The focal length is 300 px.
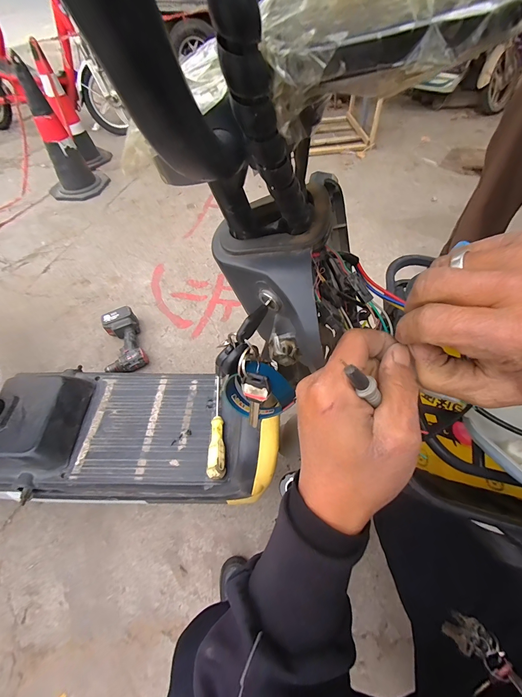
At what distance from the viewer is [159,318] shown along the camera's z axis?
1172 mm

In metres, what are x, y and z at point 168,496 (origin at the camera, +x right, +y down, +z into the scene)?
(-0.174, 0.276, 0.559)

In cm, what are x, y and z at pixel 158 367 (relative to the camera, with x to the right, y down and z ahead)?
(-35.8, 6.7, 104.3)

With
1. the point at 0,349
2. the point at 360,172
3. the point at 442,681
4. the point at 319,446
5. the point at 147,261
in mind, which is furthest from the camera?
the point at 360,172

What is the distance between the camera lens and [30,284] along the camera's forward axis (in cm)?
129.1

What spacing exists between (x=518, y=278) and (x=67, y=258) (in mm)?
1639

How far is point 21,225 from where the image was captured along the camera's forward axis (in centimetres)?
150.4

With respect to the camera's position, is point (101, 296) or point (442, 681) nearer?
point (442, 681)

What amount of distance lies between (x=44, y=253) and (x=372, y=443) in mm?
1705

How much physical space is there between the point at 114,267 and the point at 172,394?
3.193ft

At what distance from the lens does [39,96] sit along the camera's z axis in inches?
54.80

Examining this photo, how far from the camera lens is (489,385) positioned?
6.79 inches

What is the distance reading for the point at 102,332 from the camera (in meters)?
1.144

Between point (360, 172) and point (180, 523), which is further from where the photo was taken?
point (360, 172)

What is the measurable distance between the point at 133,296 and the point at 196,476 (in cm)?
92.4

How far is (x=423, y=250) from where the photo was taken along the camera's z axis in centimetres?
133.7

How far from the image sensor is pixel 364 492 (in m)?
0.179

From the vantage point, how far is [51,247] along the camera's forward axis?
1417 millimetres

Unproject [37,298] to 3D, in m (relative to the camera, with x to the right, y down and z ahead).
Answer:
(-0.925, -0.207, 1.238)

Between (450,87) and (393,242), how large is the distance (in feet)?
4.805

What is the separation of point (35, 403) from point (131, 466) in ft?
0.749

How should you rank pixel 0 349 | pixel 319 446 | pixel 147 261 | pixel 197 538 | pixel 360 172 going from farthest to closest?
pixel 360 172, pixel 147 261, pixel 0 349, pixel 197 538, pixel 319 446
